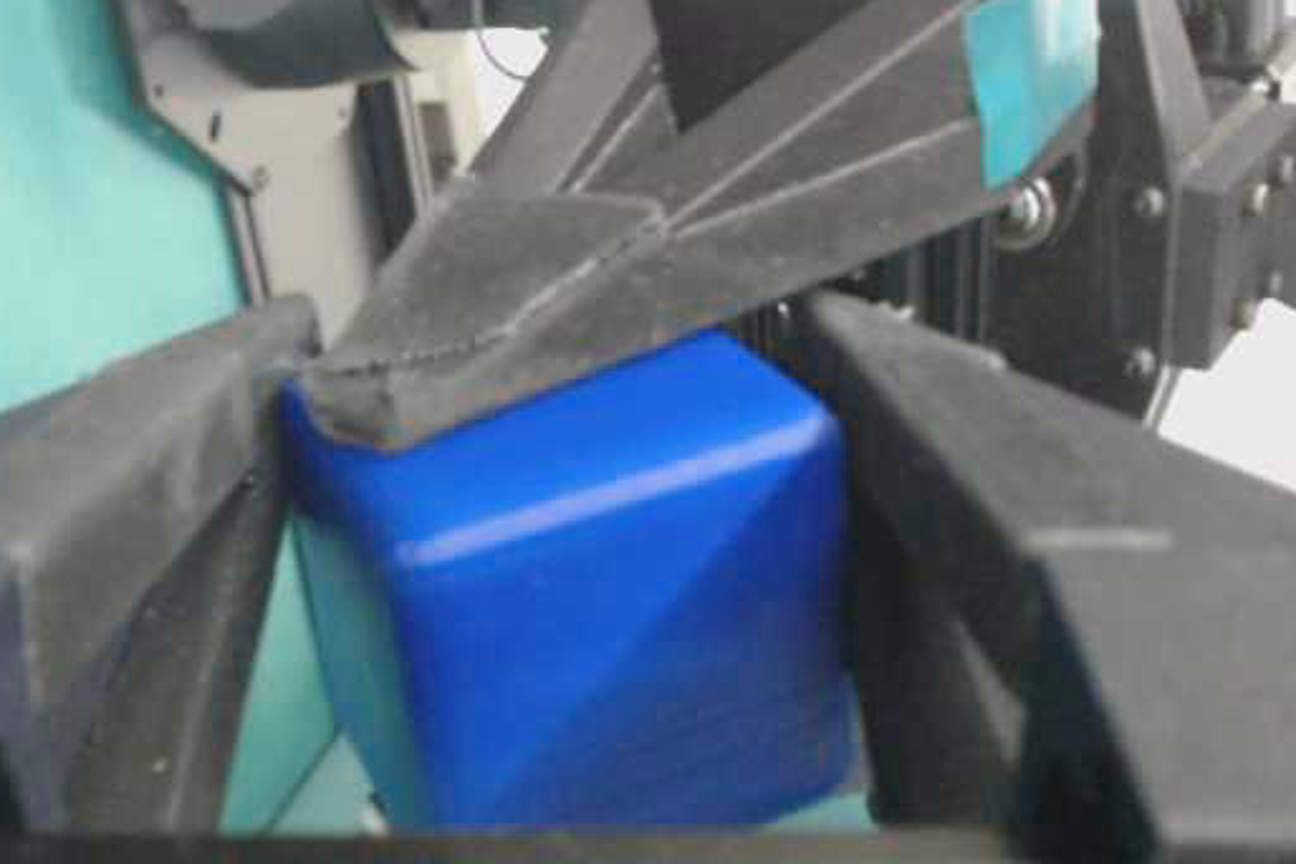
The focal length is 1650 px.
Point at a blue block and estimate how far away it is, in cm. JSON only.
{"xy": [579, 600], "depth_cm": 12.3}
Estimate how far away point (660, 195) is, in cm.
14.2
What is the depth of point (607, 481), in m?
0.124
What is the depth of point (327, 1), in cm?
52.4
